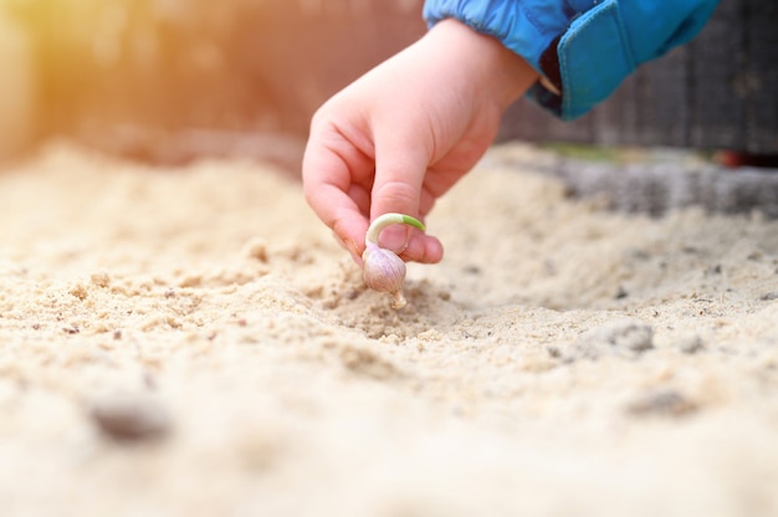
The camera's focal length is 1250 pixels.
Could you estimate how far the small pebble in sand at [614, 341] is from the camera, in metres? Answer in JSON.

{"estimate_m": 0.449}

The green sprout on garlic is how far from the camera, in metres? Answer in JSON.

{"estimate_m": 0.509}

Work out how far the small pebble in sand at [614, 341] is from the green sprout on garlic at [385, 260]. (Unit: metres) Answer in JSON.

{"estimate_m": 0.106}

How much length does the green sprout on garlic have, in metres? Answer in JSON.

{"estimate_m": 0.038}

